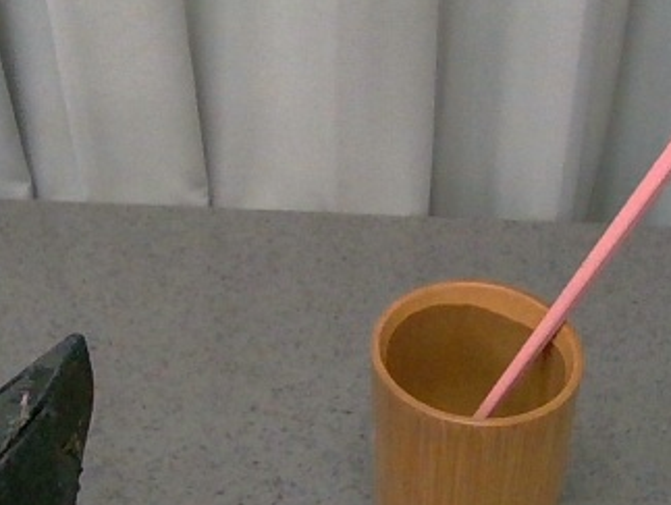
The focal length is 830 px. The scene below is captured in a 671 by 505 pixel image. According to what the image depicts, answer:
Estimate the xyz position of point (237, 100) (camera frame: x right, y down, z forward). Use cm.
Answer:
(-7.3, -11.4, 61.6)

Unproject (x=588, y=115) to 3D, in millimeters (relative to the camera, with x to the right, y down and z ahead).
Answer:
(187, -102, 601)

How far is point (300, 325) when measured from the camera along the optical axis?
1.757 ft

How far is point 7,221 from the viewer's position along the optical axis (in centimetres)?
63.0

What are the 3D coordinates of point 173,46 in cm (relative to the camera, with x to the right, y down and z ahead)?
(-11.3, -14.4, 57.0)

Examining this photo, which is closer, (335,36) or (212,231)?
(335,36)

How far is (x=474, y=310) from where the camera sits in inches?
14.24

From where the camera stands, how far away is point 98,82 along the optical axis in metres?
0.582

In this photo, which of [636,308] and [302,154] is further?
[302,154]

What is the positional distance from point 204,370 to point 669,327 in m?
0.295

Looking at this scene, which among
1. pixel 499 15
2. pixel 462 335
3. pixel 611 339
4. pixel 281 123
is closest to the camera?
pixel 462 335

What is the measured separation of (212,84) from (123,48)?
0.074m

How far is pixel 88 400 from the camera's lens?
10.2cm

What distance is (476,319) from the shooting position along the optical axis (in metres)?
0.364

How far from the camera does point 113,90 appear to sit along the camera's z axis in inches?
23.06

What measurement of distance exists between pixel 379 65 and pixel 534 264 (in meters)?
0.179

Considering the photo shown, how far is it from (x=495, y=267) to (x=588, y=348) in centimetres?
9.5

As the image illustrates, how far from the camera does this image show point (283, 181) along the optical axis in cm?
64.2

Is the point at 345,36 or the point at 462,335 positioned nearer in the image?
the point at 462,335

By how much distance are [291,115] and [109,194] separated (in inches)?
6.33

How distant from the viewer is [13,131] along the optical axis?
0.635m

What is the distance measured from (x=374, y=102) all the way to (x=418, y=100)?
3.3 cm

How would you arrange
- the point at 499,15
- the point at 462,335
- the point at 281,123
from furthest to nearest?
the point at 281,123, the point at 499,15, the point at 462,335
